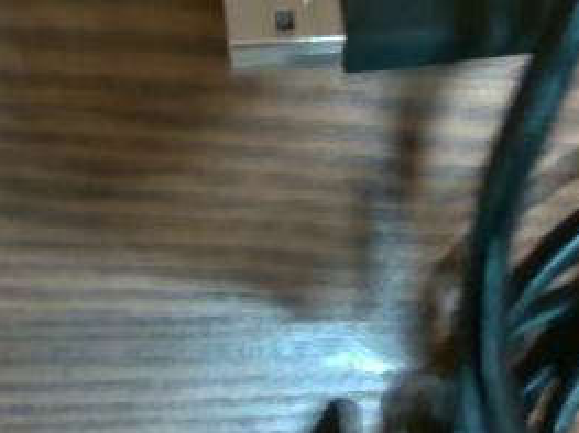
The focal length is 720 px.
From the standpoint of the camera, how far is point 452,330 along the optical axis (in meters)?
0.11

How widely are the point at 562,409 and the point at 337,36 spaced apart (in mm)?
71

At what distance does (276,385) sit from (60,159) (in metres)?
0.05

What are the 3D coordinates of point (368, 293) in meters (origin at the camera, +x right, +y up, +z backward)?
(0.012, -0.012, -0.108)

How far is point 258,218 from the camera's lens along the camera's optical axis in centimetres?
10.2

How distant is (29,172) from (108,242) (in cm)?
1.4

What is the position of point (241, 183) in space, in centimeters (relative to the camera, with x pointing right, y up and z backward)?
(-0.6, 0.5, -9.9)

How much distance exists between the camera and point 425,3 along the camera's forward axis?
7.8 cm

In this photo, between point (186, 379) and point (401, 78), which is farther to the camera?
point (186, 379)

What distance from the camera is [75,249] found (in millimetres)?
103

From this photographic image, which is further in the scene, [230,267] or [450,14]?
[230,267]

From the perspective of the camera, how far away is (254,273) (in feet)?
0.35

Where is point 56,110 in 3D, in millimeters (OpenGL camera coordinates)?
(-29, 13, -93)

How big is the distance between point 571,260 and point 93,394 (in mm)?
74

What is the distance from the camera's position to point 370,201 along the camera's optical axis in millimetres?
101

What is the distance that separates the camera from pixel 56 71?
0.09 metres

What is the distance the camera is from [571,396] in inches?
4.25

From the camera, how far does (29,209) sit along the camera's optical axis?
0.10 meters

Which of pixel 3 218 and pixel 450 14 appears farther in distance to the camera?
pixel 3 218

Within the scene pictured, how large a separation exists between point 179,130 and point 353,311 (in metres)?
0.04
